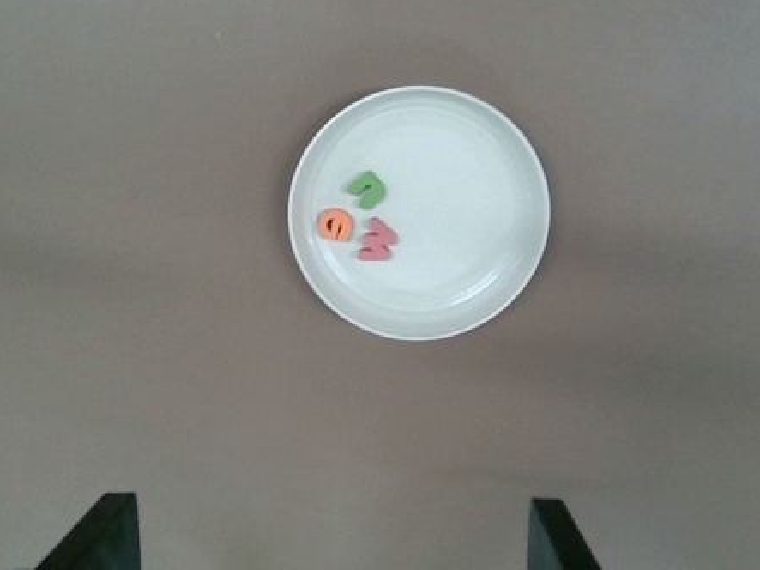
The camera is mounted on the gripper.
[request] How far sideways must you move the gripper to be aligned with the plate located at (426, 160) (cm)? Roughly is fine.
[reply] 5 cm right.
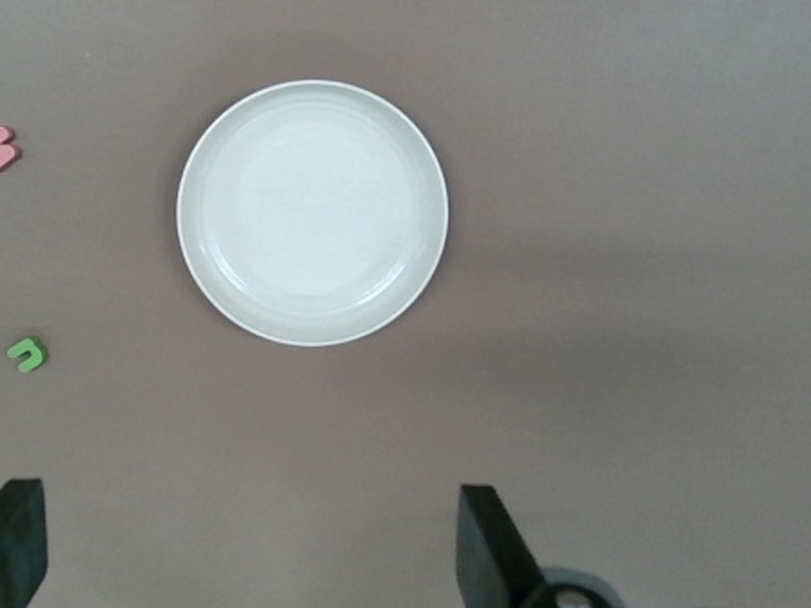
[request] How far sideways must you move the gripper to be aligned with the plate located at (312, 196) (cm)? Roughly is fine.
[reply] 2 cm right.
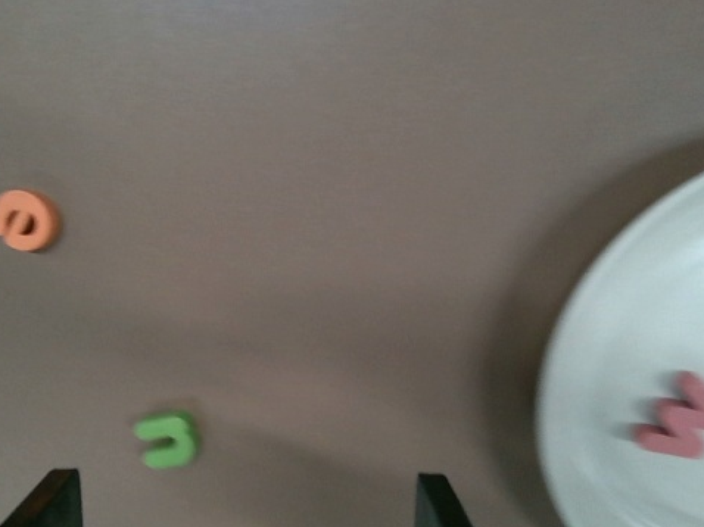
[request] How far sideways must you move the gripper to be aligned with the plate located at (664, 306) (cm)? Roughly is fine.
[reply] 16 cm right.
